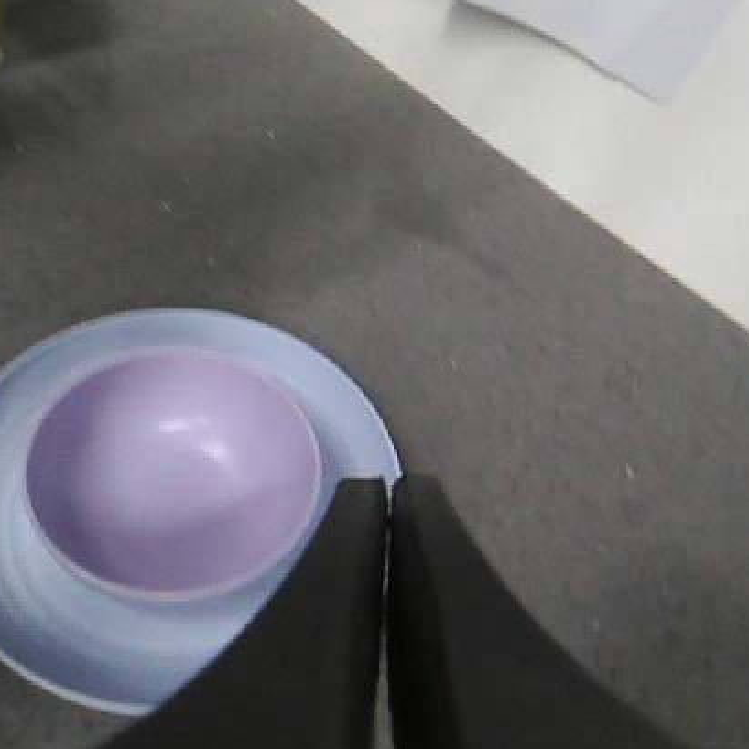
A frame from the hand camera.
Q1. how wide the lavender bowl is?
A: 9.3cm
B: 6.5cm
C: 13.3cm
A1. C

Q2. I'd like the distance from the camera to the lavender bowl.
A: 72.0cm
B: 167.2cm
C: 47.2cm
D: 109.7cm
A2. C

